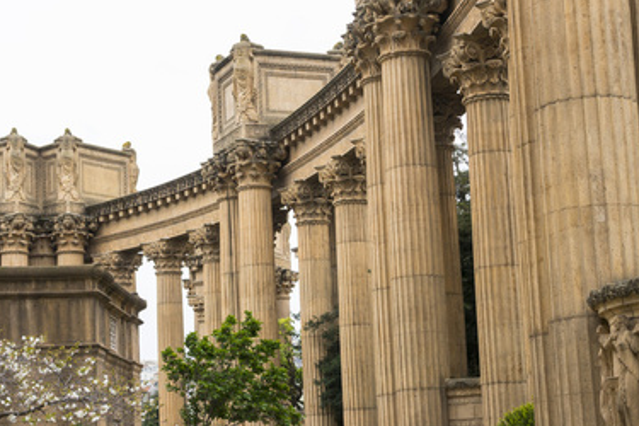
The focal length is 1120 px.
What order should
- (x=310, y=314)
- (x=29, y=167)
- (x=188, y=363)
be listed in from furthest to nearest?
(x=29, y=167) > (x=310, y=314) > (x=188, y=363)

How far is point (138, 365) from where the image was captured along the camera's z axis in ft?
111

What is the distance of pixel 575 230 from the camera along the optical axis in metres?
16.5

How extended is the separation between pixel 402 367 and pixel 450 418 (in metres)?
1.95

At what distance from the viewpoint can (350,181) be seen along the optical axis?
134ft

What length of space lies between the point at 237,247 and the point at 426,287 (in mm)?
17342

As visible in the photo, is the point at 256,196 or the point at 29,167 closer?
the point at 256,196

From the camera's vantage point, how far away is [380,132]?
33.1 meters

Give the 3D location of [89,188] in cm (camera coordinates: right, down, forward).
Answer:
(-1312, -141, 6346)

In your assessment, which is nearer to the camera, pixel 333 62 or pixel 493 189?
pixel 493 189

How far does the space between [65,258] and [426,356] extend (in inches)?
1278

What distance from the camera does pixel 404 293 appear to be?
103 feet

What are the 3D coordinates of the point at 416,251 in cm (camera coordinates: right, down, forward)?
(270, 107, 3126)

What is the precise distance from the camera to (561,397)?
16413 millimetres

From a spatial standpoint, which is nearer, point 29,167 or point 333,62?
point 333,62

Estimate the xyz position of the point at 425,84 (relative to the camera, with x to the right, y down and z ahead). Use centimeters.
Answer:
(303, -369, 3254)

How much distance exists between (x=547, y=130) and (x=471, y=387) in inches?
583

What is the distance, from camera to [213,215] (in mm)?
51782

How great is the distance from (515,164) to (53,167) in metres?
44.7

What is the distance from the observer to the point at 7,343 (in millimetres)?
22482

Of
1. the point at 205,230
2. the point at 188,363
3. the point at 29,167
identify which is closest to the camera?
the point at 188,363

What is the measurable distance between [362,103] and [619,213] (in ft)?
74.4

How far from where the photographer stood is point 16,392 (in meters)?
21.6
